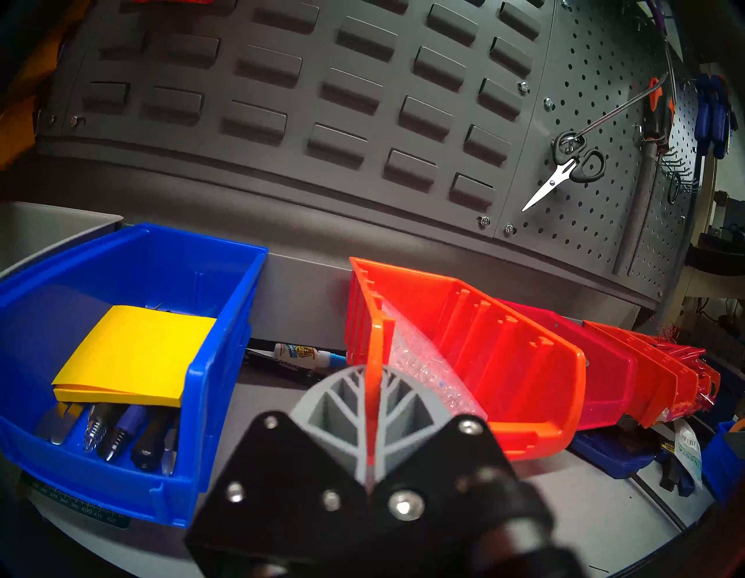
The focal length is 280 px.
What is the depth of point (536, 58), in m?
0.26
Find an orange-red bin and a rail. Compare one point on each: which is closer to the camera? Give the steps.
Orange-red bin: at (504, 362), depth ≈ 16.8 cm
Rail: at (306, 291), depth ≈ 25.1 cm
Compare the depths: 16.8 < 25.1
Closer: orange-red bin
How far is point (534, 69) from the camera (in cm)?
26.1
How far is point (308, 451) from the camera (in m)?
0.07
